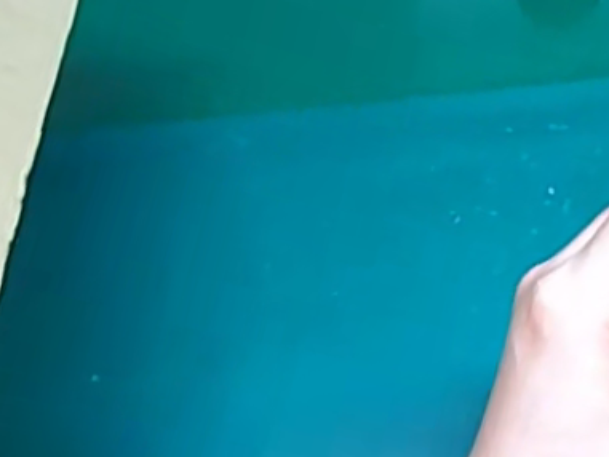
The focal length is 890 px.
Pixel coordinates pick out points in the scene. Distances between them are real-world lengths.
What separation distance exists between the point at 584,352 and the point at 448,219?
0.654ft

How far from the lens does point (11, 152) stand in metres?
0.263

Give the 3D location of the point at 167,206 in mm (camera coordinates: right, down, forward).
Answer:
(-59, -11, 415)

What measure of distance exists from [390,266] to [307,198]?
5.2cm

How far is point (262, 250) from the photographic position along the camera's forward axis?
41.5cm

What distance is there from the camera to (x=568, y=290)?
8.99 inches

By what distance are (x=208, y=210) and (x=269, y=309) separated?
0.055m

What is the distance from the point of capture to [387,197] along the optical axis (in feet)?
1.420

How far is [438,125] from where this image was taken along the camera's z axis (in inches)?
17.96

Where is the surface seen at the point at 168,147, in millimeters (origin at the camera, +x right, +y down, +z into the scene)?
(-61, -39, 432)

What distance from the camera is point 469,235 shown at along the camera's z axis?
416 millimetres

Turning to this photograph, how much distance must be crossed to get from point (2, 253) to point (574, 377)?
150mm

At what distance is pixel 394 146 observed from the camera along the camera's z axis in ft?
1.476

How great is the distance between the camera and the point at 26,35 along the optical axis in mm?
285

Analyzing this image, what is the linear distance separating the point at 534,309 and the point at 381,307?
173mm

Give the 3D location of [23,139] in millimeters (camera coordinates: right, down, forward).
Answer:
(-77, -26, 267)

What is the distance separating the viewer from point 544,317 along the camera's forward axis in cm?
23.1
